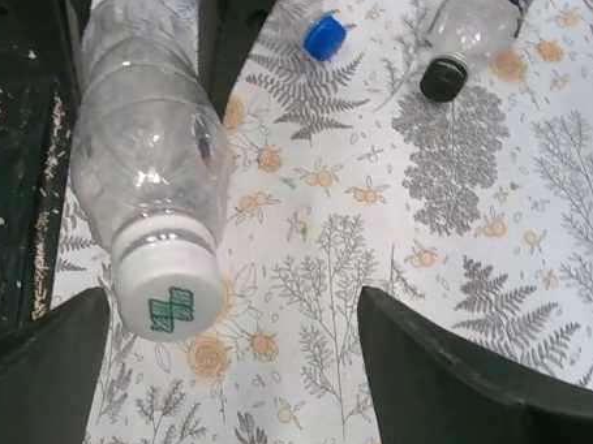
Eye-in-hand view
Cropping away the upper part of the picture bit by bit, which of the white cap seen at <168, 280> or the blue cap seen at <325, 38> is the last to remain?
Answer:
the white cap
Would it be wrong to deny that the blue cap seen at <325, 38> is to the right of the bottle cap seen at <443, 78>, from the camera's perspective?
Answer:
no
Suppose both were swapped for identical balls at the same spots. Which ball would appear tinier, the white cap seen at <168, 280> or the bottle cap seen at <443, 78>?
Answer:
the bottle cap
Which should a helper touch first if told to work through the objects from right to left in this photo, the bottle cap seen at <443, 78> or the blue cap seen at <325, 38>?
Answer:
the bottle cap
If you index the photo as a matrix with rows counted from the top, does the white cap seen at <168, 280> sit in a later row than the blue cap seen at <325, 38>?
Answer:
yes
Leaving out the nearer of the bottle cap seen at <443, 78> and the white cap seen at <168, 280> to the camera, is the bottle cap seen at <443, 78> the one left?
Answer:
yes
